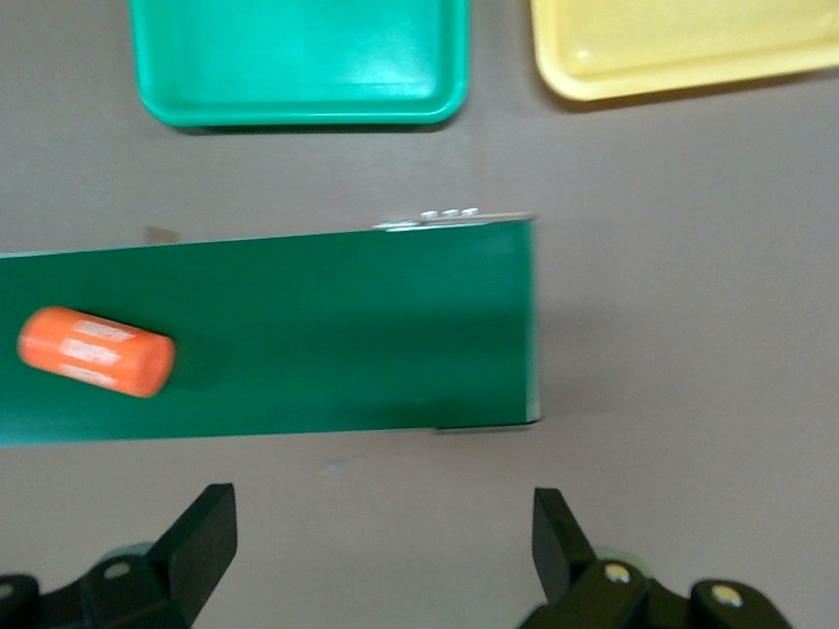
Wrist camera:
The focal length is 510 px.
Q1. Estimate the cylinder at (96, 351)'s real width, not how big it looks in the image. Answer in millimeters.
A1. 47 millimeters

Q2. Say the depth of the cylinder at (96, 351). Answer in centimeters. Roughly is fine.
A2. 35 centimeters

